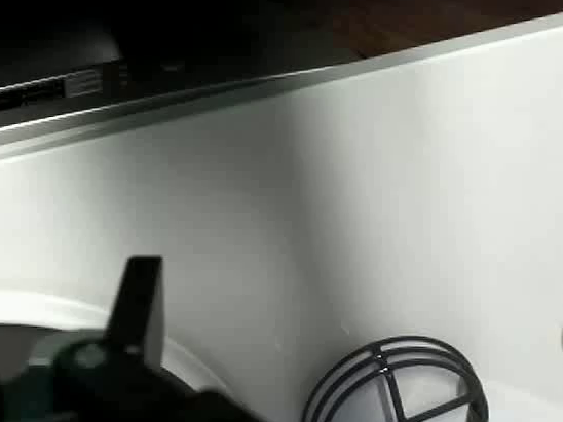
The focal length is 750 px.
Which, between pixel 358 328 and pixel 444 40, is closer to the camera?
pixel 444 40

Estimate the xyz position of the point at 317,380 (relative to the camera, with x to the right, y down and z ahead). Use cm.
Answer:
(3.0, 14.4, 64.6)

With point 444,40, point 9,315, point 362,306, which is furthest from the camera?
point 362,306

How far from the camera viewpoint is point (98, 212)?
53.6 centimetres

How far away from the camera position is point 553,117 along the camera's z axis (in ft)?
1.955

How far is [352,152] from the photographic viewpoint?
22.29 inches

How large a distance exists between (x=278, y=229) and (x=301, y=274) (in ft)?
0.149

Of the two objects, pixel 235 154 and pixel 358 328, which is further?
pixel 358 328

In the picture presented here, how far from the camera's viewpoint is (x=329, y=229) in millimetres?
589

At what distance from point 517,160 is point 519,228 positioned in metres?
0.061

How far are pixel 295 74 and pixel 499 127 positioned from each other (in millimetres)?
165

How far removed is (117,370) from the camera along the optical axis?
0.111 meters

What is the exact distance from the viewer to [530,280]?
657mm

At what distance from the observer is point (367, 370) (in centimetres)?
64.1

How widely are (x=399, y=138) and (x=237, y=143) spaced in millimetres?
123

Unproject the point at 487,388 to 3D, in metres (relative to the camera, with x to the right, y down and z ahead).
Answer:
(0.184, 0.160, 0.695)

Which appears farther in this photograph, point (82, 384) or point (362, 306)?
point (362, 306)

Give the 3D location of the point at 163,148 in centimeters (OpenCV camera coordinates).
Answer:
(-8.4, -4.4, 52.8)

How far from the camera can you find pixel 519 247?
640mm

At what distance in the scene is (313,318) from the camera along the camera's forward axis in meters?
0.620

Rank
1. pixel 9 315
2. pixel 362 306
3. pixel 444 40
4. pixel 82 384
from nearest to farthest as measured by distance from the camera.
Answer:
1. pixel 82 384
2. pixel 9 315
3. pixel 444 40
4. pixel 362 306

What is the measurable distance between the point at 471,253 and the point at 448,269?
0.022 meters

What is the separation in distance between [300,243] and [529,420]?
305mm
